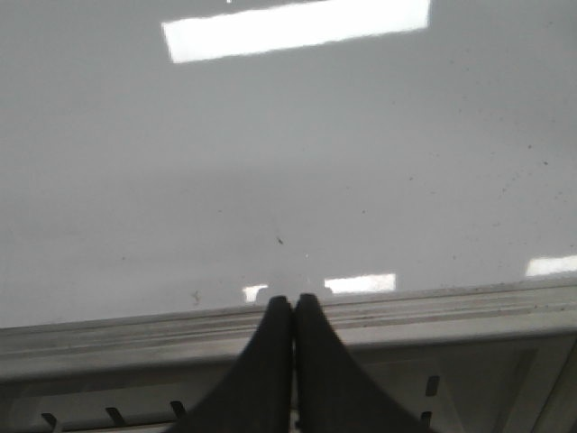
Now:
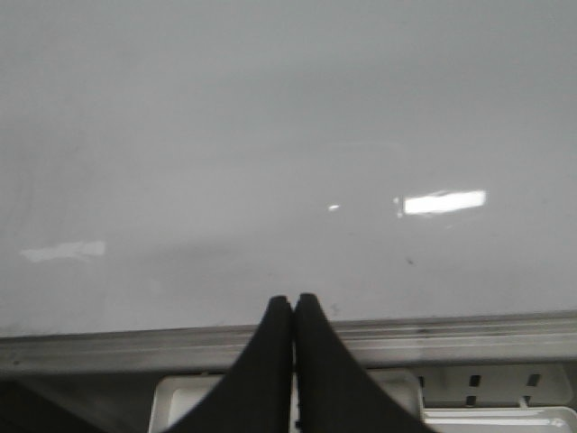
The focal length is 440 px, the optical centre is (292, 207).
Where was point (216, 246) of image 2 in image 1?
[66, 227]
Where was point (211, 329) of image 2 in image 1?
[48, 327]
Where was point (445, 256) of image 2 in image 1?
[318, 236]
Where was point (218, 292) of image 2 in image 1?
[63, 282]
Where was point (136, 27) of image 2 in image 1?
out of view
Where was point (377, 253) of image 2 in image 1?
[248, 233]
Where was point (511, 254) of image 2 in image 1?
[382, 234]
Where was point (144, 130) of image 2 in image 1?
out of view
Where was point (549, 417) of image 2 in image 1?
out of view
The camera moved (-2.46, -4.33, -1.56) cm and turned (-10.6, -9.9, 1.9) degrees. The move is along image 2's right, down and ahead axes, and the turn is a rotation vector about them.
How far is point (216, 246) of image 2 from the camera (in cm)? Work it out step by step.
Match in image 1: (66, 227)
Lens distortion: small
Without the rotation = (66, 227) rotated by (10.6, 9.9, -1.9) degrees = (153, 152)
Shift in y = 152 - 246 = -94 px
Pixels from centre = 152 - 207 = -55 px
Depth = (focal length · move down - pixels from centre · move ahead) / shift = (440 · (-4.33) - (-55) · (-1.56)) / (-94) = (-1905.2 - 85.8) / (-94) = -1991 / (-94) = 21.2 cm
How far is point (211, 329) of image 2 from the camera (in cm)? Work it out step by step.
Match in image 1: (48, 327)
Lens distortion: small
Without the rotation = (48, 327) rotated by (10.6, 9.9, -1.9) degrees = (148, 243)
Shift in y = 243 - 329 = -86 px
Pixels from centre = 243 - 207 = 36 px
Depth = (focal length · move down - pixels from centre · move ahead) / shift = (440 · (-4.33) - 36 · (-1.56)) / (-86) = (-1905.2 - (-56.16)) / (-86) = -1849.04 / (-86) = 21.5 cm
